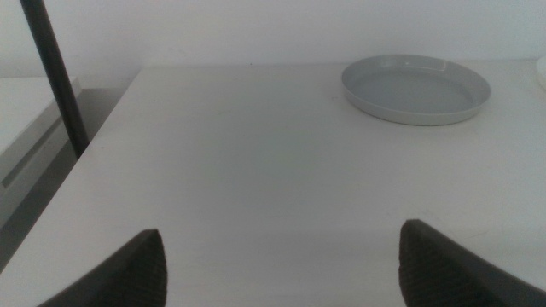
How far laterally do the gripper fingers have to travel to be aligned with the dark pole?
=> Roughly 22.4 centimeters to the left for the dark pole.
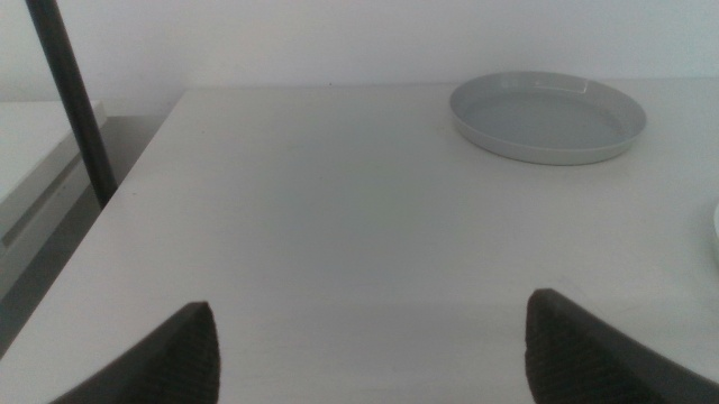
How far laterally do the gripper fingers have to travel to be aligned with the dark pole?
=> Roughly 22.6 centimeters to the left for the dark pole.
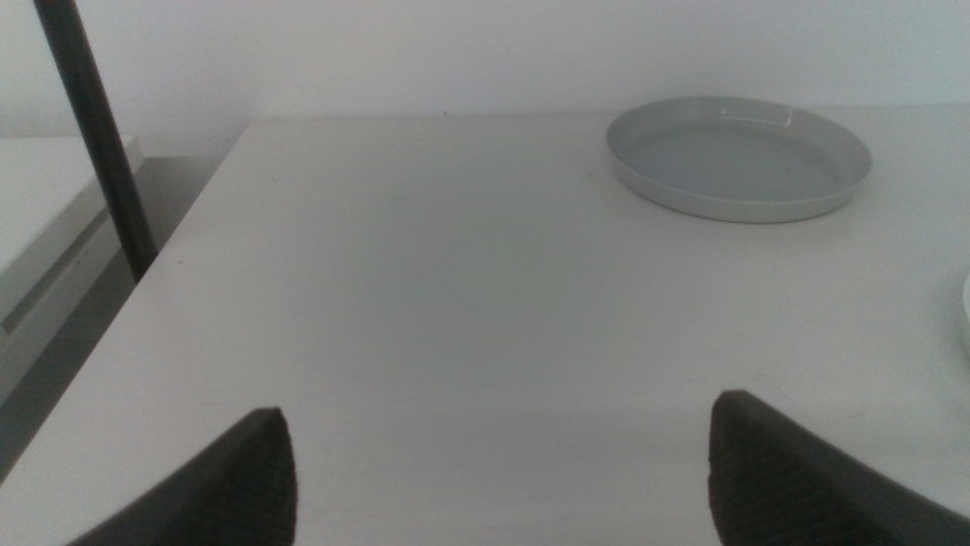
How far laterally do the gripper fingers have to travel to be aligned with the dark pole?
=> Roughly 22.3 centimeters to the left for the dark pole.
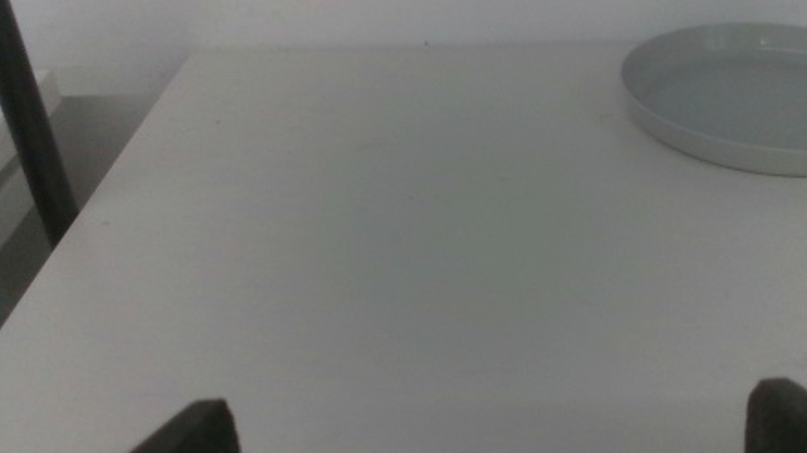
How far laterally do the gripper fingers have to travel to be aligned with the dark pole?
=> Roughly 22.9 centimeters to the left for the dark pole.
